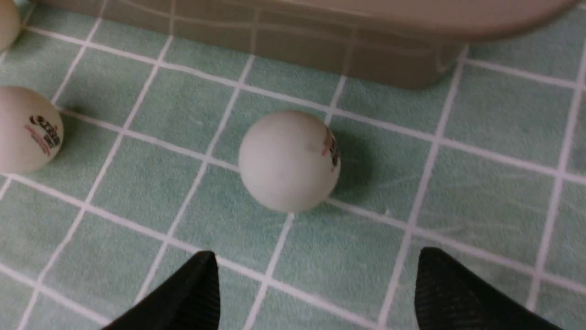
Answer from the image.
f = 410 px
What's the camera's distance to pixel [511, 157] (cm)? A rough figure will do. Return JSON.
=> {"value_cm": 18}
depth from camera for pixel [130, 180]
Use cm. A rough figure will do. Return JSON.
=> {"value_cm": 20}
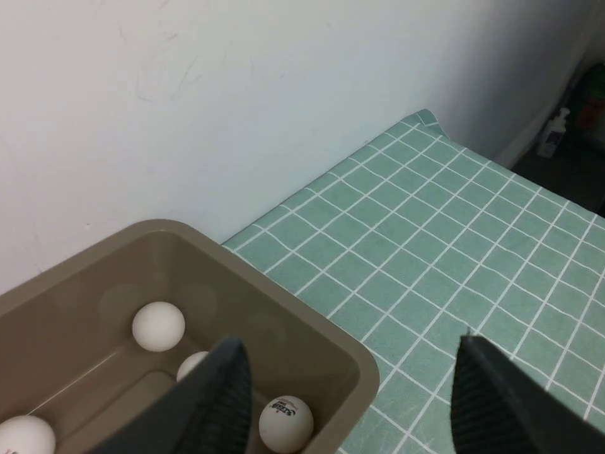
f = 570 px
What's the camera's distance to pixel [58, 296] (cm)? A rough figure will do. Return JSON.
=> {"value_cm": 40}
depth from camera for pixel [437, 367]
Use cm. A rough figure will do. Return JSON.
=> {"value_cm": 51}
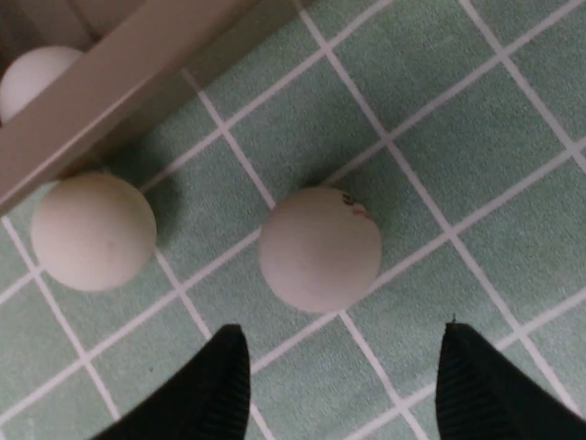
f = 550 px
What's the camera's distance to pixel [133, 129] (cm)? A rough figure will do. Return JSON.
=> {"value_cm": 20}
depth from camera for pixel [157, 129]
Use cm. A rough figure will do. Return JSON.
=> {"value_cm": 21}
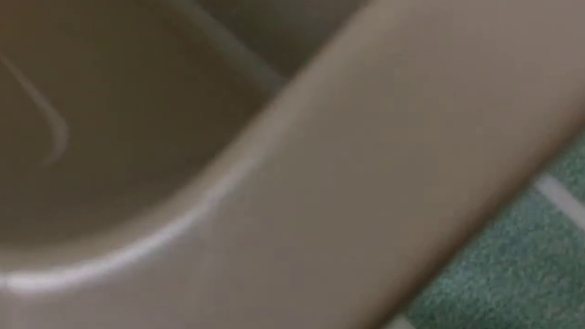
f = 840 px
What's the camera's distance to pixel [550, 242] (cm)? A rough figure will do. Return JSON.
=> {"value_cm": 13}
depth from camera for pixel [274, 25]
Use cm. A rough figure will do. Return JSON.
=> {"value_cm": 14}
